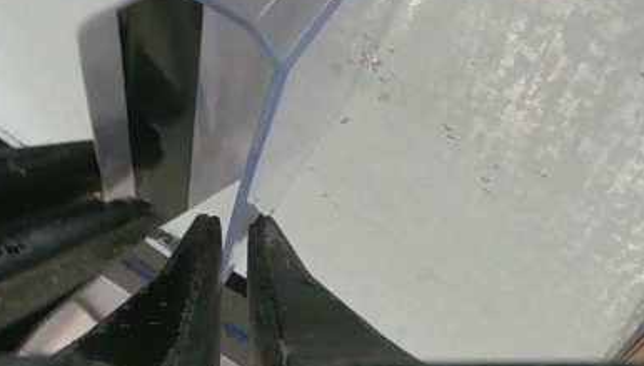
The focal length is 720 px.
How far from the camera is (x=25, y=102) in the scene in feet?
1.071

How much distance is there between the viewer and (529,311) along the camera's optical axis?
227mm

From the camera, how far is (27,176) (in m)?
0.107

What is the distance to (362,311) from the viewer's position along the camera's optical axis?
298 millimetres

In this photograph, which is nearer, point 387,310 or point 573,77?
point 573,77

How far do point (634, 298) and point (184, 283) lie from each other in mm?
136

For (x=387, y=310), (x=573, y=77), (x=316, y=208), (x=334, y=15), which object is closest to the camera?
(x=573, y=77)

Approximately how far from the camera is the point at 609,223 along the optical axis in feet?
0.576

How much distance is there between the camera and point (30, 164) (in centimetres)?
10.8

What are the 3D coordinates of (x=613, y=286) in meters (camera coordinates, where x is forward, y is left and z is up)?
(0.195, -0.074, -0.026)

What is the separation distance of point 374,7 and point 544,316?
0.115m

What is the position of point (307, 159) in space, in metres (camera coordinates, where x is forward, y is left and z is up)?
(0.226, 0.005, 0.008)

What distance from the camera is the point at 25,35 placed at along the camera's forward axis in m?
0.268

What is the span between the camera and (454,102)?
0.171 metres

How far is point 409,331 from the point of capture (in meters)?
0.289

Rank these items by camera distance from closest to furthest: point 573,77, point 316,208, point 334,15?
point 573,77 → point 334,15 → point 316,208

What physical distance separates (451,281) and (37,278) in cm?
15.9

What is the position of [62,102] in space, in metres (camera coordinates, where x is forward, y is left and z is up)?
(0.300, 0.113, 0.035)

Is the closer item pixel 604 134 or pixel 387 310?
pixel 604 134

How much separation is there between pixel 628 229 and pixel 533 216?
2.3 centimetres

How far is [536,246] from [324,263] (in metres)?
0.100

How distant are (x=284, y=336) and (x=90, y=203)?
0.155 feet

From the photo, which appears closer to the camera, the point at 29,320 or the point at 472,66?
the point at 29,320
